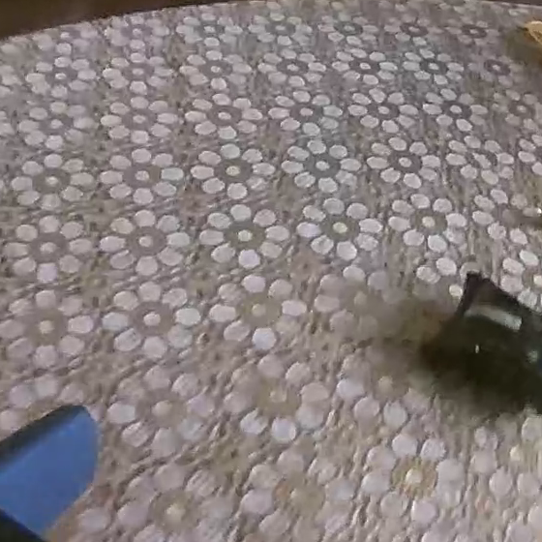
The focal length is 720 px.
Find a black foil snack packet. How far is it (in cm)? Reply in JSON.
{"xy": [498, 343], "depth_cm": 30.9}
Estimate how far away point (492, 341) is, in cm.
31.0
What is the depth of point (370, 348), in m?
0.323
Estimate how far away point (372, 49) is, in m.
0.479
